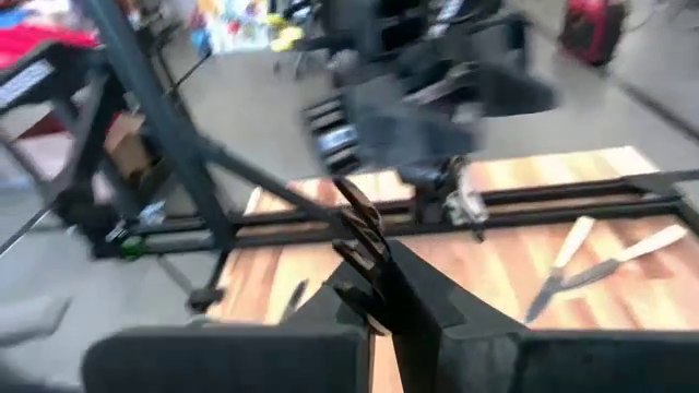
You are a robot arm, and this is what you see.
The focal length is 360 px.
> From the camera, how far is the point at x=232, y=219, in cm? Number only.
63.4
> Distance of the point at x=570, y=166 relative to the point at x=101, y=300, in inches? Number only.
71.1
